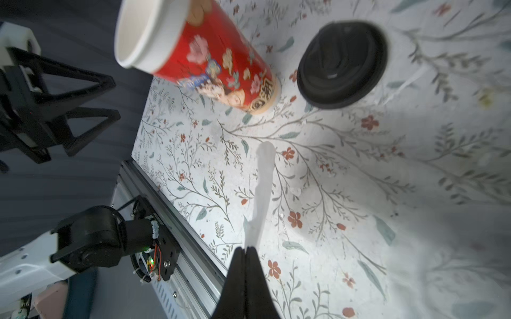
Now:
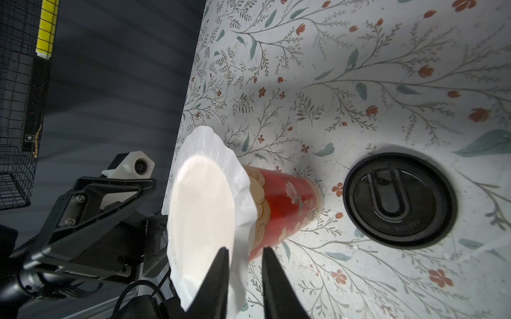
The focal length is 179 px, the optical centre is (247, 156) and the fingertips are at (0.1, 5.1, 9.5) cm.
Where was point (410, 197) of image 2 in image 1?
[348, 47]
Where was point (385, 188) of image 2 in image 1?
[330, 49]
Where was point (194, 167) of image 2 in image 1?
out of view
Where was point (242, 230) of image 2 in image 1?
out of view
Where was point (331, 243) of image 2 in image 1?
[284, 126]
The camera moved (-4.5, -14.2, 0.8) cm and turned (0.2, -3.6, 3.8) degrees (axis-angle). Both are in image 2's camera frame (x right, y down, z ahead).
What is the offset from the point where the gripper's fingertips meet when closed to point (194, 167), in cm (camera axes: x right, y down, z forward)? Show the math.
Same point in image 1: out of view, so can't triangulate
Depth ≈ 13.5 cm
Right of the camera = (x − centre x) × depth ÷ focal length = (194 − 247) × 13.5 ÷ 179 = -4.0 cm
Down from the camera = (y − centre y) × depth ÷ focal length = (167 − 156) × 13.5 ÷ 179 = 0.8 cm
From the fingertips = (right, down, depth) − fingertips = (-4.0, 0.8, 13.5) − (0.1, 5.1, 9.5) = (-4.1, -4.3, 4.0) cm
Between the fingers? no
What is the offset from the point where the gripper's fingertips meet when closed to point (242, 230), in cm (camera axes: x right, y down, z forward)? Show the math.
Same point in image 1: out of view, so can't triangulate
Depth ≈ 9.8 cm
Right of the camera ≈ -0.3 cm
Down from the camera ≈ 3.7 cm
From the fingertips = (right, down, depth) − fingertips = (-0.3, 3.7, 9.8) − (0.1, 5.1, 9.5) = (-0.4, -1.4, 0.3) cm
Between the fingers? maybe
